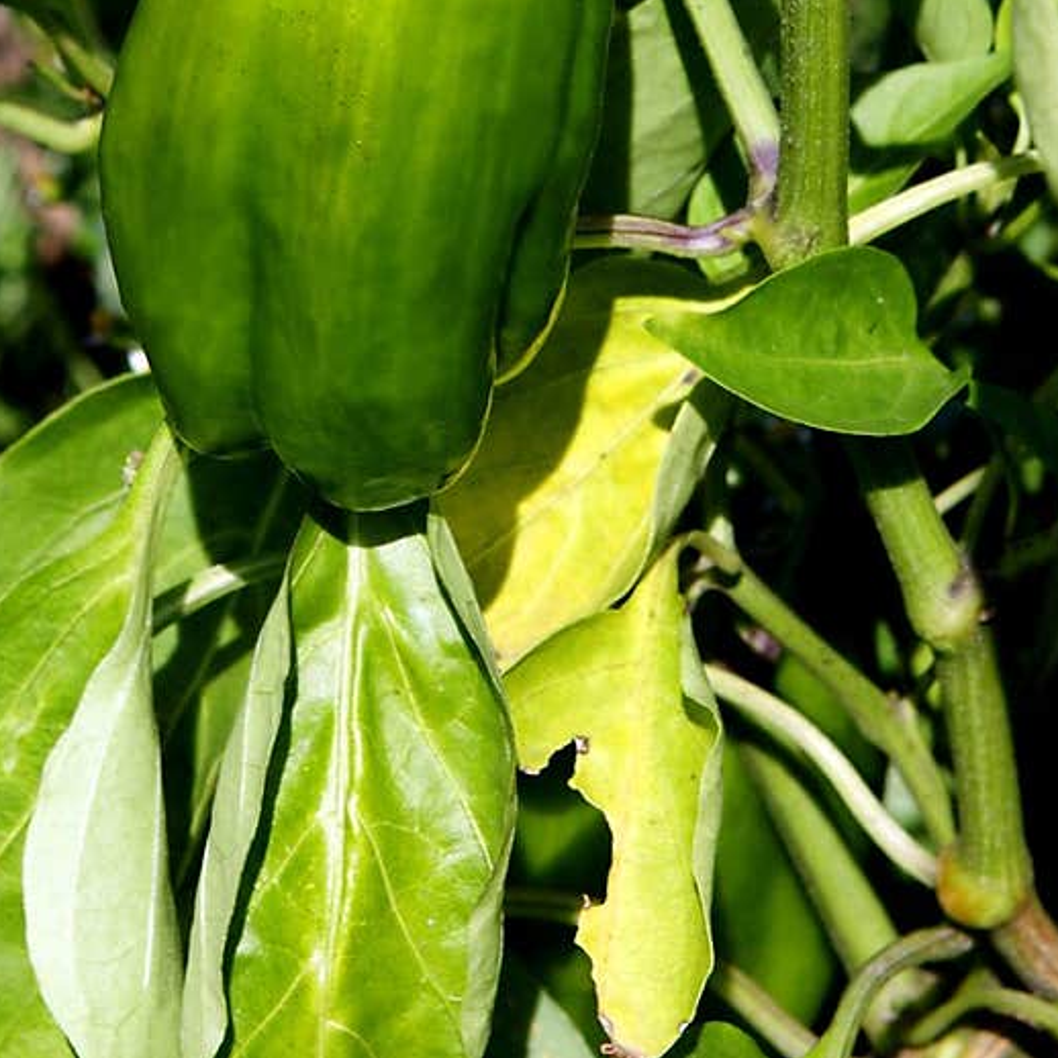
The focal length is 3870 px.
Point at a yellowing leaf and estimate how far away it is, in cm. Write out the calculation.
Pixel: (638, 799)
Endpoints: (638, 583), (660, 1054)
Size in pixels = sqrt((660 - 638)^2 + (1054 - 583)^2) = 472 px
Real size: about 6.5 cm
Distance = focal length * real size / size in pixels = 3870 * 6.5 / 472 = 53.3 cm
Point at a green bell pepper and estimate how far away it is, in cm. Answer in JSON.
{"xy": [366, 78], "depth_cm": 47.6}
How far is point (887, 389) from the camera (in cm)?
48.7
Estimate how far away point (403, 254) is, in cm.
48.6
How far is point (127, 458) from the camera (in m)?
0.556
